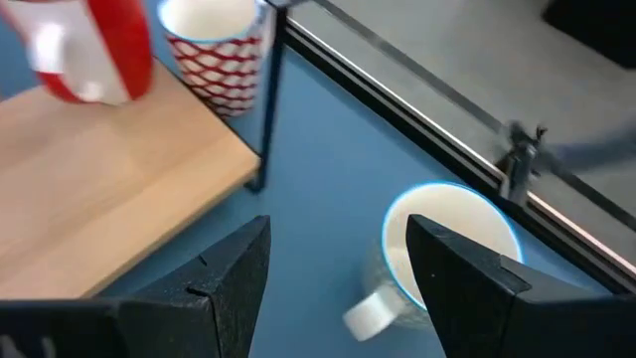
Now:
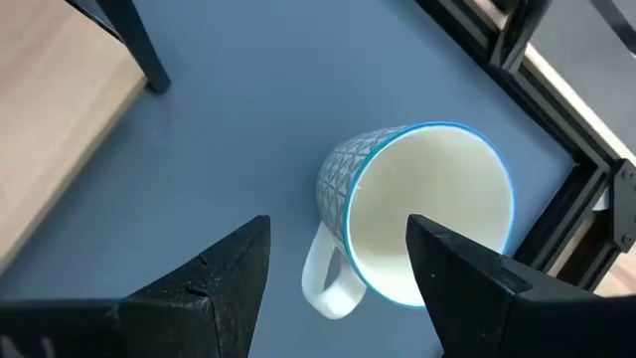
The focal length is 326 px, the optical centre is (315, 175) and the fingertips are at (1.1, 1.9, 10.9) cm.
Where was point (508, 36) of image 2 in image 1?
[511, 180]
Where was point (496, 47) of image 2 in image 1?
[503, 187]
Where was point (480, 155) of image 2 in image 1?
[482, 213]
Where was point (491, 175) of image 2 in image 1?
[497, 232]
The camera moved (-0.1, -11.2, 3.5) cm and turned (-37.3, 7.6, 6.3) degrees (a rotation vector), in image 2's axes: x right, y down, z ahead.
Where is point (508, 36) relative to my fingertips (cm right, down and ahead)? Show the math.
Match in image 1: (511, 180)
Lens distortion: small
Without the rotation = (511, 180) rotated by (37.3, -7.6, -6.3) degrees = (482, -82)
Parallax in y = -82 - 36 = -118 px
Pixels from centre = -82 - 175 = -257 px
Depth = (focal length * move down - pixels from centre * move ahead) / parallax = (326 * (-11.2) - (-257) * 3.5) / (-118) = (-3651.2 - (-899.5)) / (-118) = -2751.7 / (-118) = 23.3 cm
Right of the camera: about 14.0 cm
Down from the camera: about -10.1 cm
Offset = (right, down, depth) - fingertips = (14.0, -10.1, 23.3) - (1.1, 1.9, 10.9) = (12.9, -12.0, 12.4) cm
Between the fingers? no
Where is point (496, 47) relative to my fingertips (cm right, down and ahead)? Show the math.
Match in image 1: (503, 187)
Lens distortion: small
Without the rotation = (503, 187) rotated by (37.3, -7.6, -6.3) degrees = (472, -71)
Parallax in y = -71 - 47 = -118 px
Pixels from centre = -71 - 175 = -246 px
Depth = (focal length * move down - pixels from centre * move ahead) / parallax = (326 * (-11.2) - (-246) * 3.5) / (-118) = (-3651.2 - (-861)) / (-118) = -2790.2 / (-118) = 23.6 cm
Right of the camera: about 13.3 cm
Down from the camera: about -9.4 cm
Offset = (right, down, depth) - fingertips = (13.3, -9.4, 23.6) - (1.1, 1.9, 10.9) = (12.2, -11.3, 12.7) cm
Between the fingers? no
